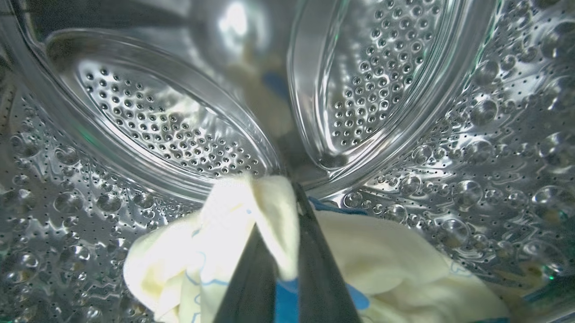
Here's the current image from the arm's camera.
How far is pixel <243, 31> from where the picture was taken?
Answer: About 22.9cm from the camera.
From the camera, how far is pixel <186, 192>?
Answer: It's 31.2cm away.
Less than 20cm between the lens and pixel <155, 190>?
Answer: no
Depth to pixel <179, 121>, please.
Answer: I'd estimate 28.9cm.
